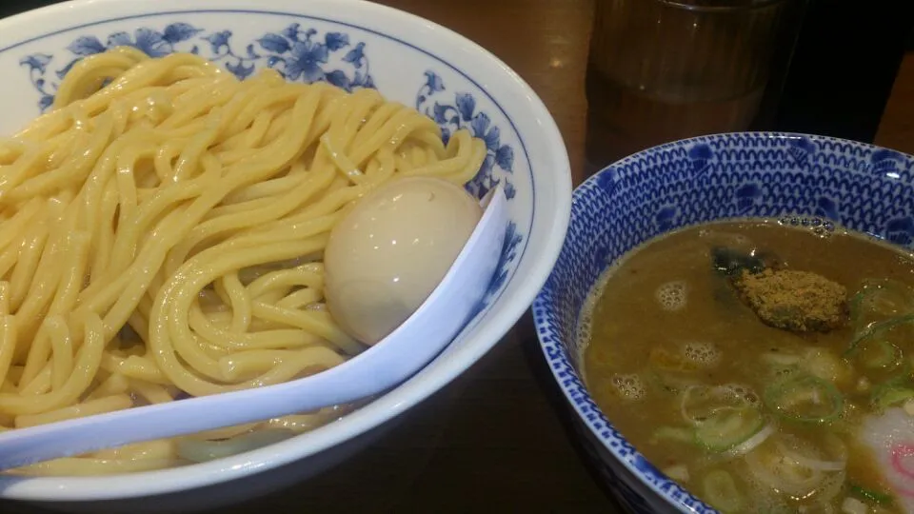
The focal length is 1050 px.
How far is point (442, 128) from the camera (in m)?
0.282
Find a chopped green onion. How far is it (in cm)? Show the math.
Position in the image: (804, 400)
Edge pixels: (764, 394), (844, 405)
Size in the image = sqrt((844 - 764)^2 + (405 - 394)^2) = 81 px
True size: about 1.9 cm
Depth = focal length * true size / size in the image = 1050 * 1.9 / 81 = 24.6 cm
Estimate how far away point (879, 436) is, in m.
0.244
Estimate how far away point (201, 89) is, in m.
0.284
